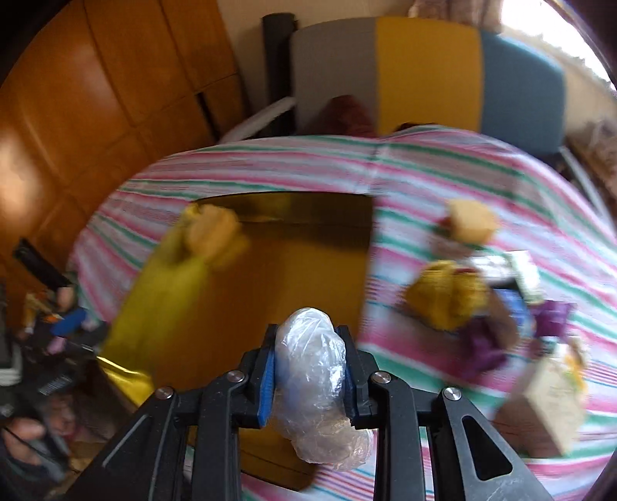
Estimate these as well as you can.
- What depth does the camera see the point at [474, 182] at? (Unit: millimeters) Roughly is fine. Number only.
= 296
- Quick one: depth of the point at [150, 328]? (Unit: millimeters) Roughly is fine. Number only.
= 254
- Looking at this photo, what's the depth of the point at [477, 218]? (Unit: millimeters) Roughly is fine. Number only.
= 224
- I want to know how far the point at [131, 291] is from the camera. (Unit: millimeters) Roughly is fine. Number only.
= 233
